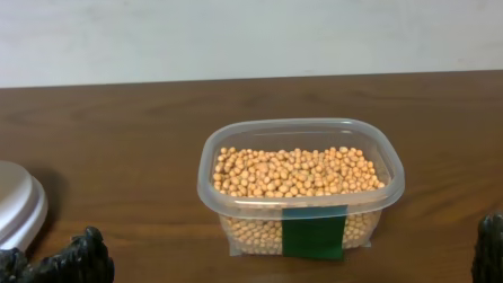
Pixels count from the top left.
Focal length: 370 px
the white scale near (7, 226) L/R of the jaws = Left
the white scale ahead of fingertips along the approach axis = 155 mm
